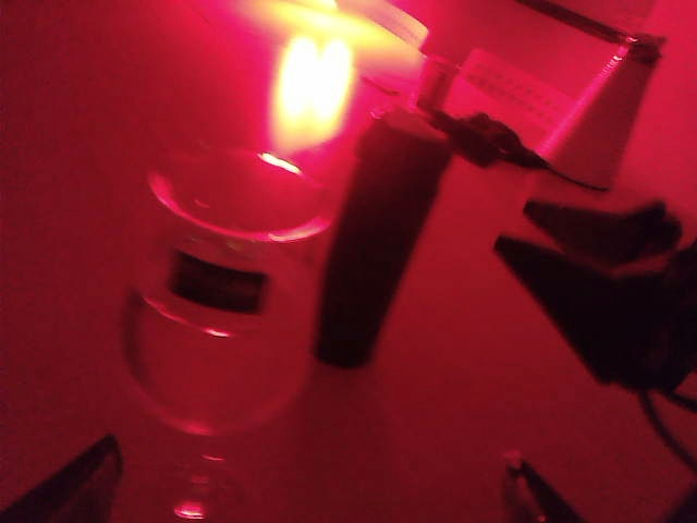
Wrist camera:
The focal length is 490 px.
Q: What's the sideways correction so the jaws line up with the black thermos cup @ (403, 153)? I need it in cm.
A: 3.6cm right
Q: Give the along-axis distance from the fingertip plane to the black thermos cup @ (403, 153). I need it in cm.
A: ~24.1cm
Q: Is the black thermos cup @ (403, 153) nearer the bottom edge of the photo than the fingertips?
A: no
